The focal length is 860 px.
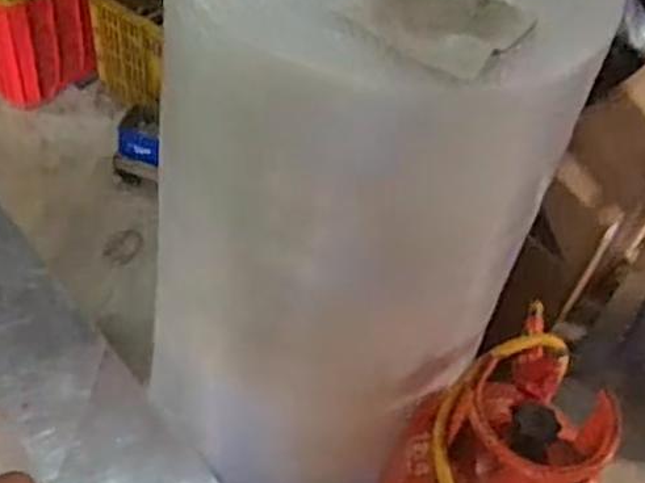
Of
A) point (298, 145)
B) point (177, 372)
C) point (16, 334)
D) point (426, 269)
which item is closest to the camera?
point (16, 334)

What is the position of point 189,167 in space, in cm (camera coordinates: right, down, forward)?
(-17.2, -9.6, 109.7)

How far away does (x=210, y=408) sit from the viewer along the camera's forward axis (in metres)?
1.49

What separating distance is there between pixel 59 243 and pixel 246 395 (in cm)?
104.6

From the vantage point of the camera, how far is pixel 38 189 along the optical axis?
2225mm

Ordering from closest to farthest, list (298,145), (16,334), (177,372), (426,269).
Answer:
(16,334)
(298,145)
(426,269)
(177,372)

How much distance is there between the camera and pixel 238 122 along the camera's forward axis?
1023 millimetres

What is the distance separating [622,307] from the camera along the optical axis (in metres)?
1.78

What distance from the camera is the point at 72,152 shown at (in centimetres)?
222.0

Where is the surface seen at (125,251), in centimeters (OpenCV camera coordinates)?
(-44.4, 2.1, 190.9)

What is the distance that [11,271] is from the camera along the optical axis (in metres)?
0.98

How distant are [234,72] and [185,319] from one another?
51.7 cm

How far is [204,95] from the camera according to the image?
1.00 meters

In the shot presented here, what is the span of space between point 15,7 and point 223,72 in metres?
1.25

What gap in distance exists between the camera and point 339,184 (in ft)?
3.48

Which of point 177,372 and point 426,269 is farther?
point 177,372

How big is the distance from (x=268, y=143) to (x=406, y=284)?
283 millimetres

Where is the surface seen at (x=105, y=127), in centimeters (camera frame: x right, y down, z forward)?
(-56.3, -29.5, 219.3)

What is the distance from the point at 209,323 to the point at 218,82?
48.2 centimetres

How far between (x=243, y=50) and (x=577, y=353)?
4.220 ft

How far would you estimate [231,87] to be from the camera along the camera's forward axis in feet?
3.22

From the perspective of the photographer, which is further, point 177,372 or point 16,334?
point 177,372

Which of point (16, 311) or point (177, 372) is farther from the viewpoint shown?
point (177, 372)
